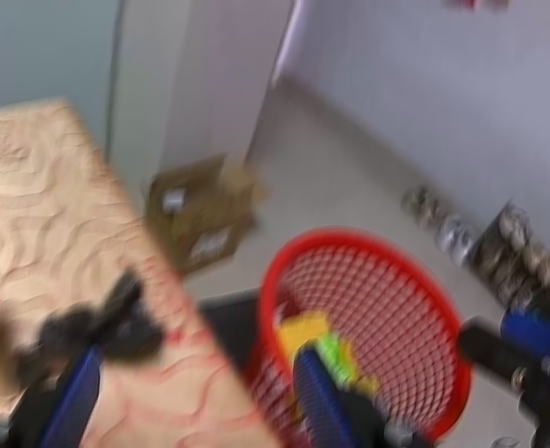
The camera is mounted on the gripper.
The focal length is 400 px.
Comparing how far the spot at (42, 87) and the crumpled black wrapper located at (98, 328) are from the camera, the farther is the spot at (42, 87).
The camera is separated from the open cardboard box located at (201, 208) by 38.9 inches.
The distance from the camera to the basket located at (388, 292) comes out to 15.7 inches.
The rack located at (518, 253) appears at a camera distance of 58.6 inches.
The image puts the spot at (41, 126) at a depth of 13.5 inches.
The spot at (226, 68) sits 35.6 inches from the camera.
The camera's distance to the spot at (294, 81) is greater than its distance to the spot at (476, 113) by 26.4 inches.
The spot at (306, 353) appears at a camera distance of 4.4 inches.
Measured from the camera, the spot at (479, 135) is 65.9 inches away.
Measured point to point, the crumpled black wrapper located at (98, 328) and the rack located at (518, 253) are 68.7 inches apart.
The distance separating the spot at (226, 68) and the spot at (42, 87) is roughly 18.4 inches.
